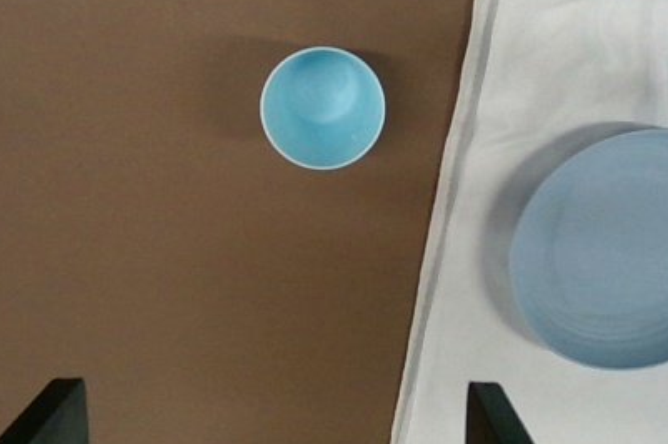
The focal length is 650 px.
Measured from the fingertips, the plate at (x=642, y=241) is 42.5 cm away.
